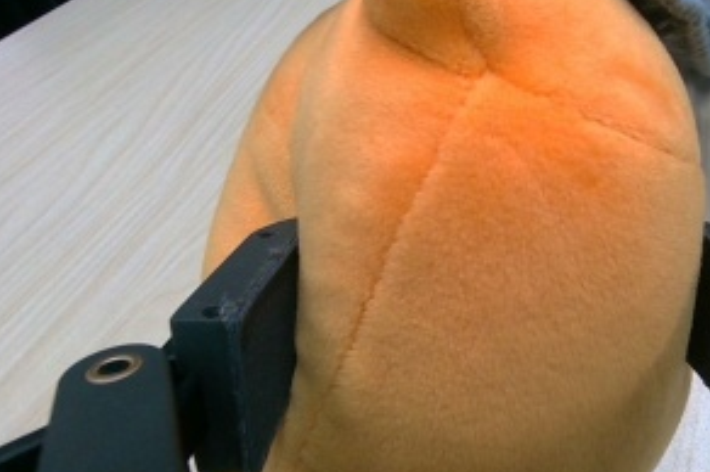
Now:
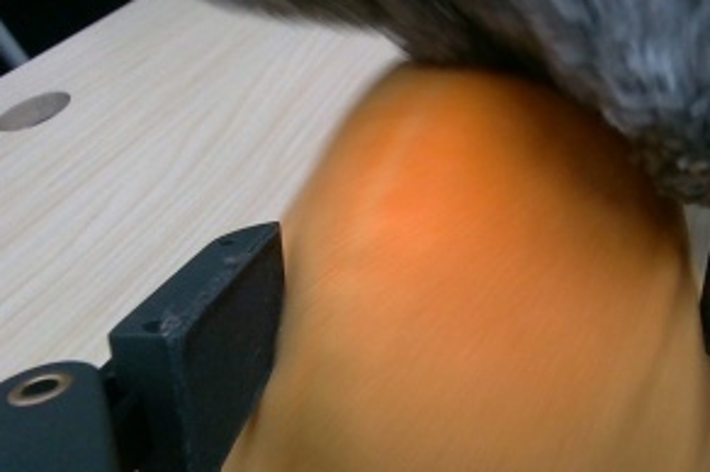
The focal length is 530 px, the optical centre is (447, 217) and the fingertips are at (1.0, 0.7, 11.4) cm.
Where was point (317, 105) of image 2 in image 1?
[234, 105]
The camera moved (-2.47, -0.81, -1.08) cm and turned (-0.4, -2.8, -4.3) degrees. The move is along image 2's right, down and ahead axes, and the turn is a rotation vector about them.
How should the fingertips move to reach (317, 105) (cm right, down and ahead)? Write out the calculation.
Match in image 1: (234, 105)
Lens distortion: small
With the camera's turn undone = (234, 105) rotated by (0.4, 2.8, 4.3) degrees = (272, 89)
Disparity in x = 272 − 317 = -45 px
Pixels from centre = 272 − 447 = -175 px
Depth = (focal length × move right − pixels from centre × move ahead) / disparity = (530 × (-2.47) − (-175) × (-1.08)) / (-45) = (-1309.1 − 189) / (-45) = -1498.1 / (-45) = 33.3 cm
Right of the camera = (x − centre x) × depth / focal length = (317 − 447) × 33.3 / 530 = -8.2 cm
Down from the camera = (y − centre y) × depth / focal length = (105 − 217) × 33.3 / 530 = -7.0 cm
From the fingertips = (right, down, depth) − fingertips = (-8.2, -7.0, 33.3) − (1.0, 0.7, 11.4) = (-9.2, -7.7, 21.9) cm
Between the fingers? no
